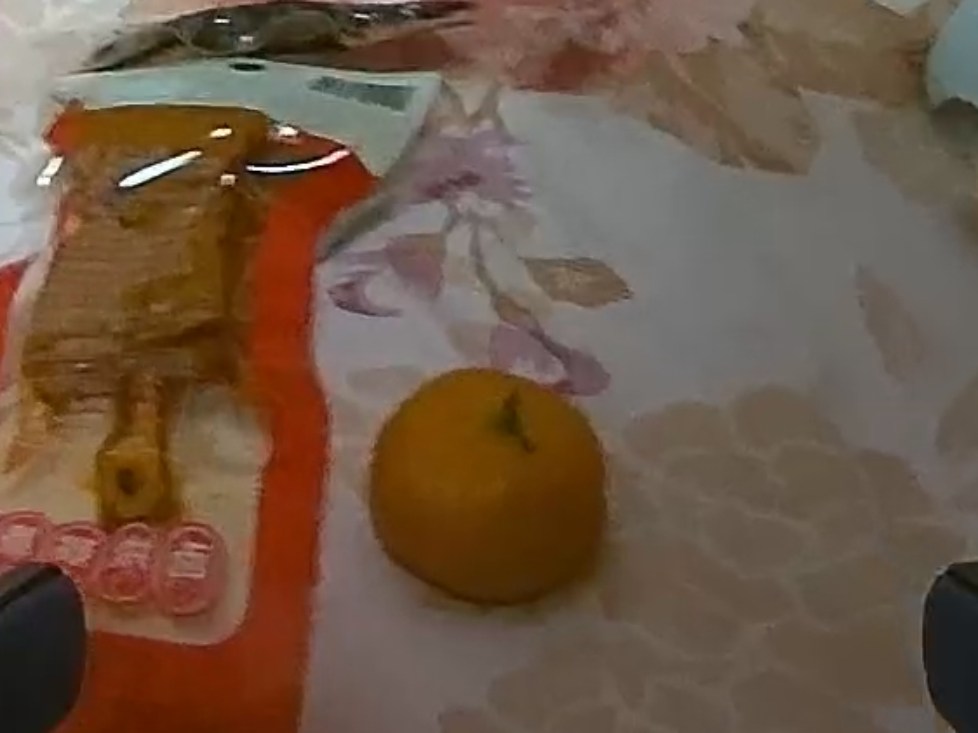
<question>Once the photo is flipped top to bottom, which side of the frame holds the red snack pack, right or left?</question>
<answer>Left.</answer>
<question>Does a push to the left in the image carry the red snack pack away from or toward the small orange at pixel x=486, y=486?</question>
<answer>Away from.</answer>
